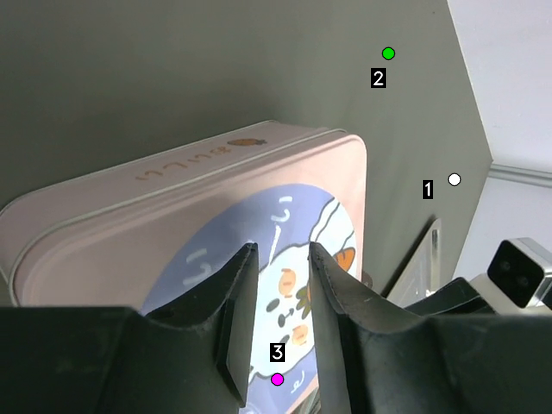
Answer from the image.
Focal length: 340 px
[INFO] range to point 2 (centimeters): 33.2
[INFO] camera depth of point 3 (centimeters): 21.1
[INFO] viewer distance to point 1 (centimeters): 63.0
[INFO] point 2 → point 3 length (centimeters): 30.8
